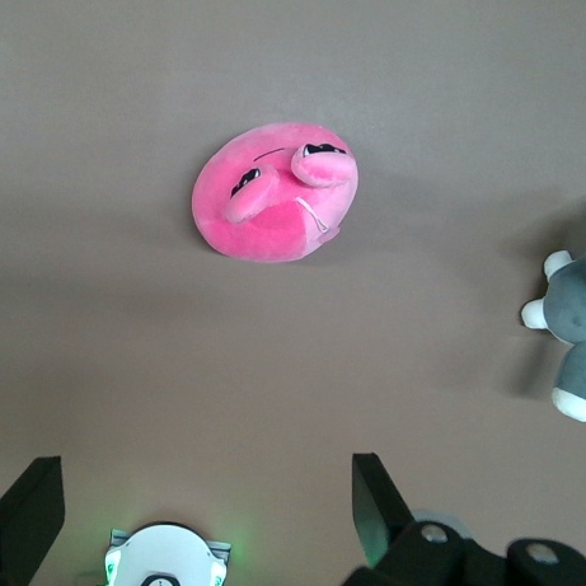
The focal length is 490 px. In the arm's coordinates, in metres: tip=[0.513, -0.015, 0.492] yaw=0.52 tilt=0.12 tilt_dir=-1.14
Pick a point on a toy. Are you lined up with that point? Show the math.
Toy: at (272, 197)
Going straight down, the gripper lands at: (231, 249)
Offset right in the picture ≈ 0.044 m
Offset up in the picture ≈ 0.062 m
Picture right, in the arm's axes = (cos(yaw), sin(yaw)) = (cos(0.52), sin(0.52)) = (0.868, 0.497)
Picture up, in the arm's axes = (-sin(yaw), cos(yaw)) = (-0.497, 0.868)
Move = offset right × picture right + offset up × picture up = 0.044 × (0.868, 0.497) + 0.062 × (-0.497, 0.868) = (0.007, 0.076) m
New position = tip + move = (0.513, -0.015) + (0.007, 0.076) = (0.520, 0.061) m
Distance to move = √(0.007² + 0.076²) = 0.076 m
Lined up (within 0.02 m)? 0.076 ≥ 0.02, so no
